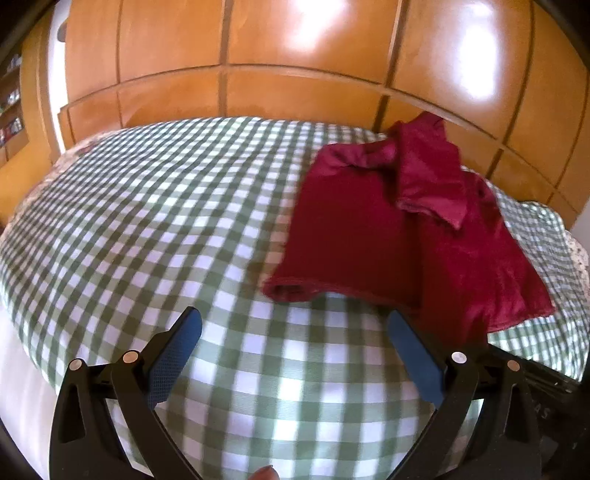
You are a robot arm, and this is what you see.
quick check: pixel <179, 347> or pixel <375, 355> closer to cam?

pixel <179, 347>

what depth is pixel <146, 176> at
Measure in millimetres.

around 281 millimeters

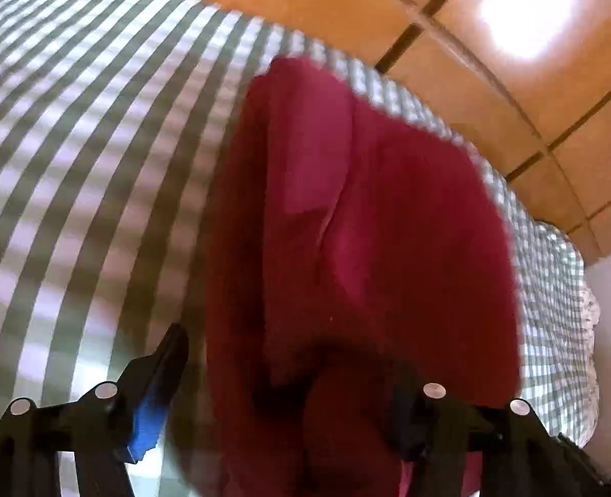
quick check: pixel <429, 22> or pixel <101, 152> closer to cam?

pixel <101, 152>

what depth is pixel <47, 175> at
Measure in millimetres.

around 134 millimeters

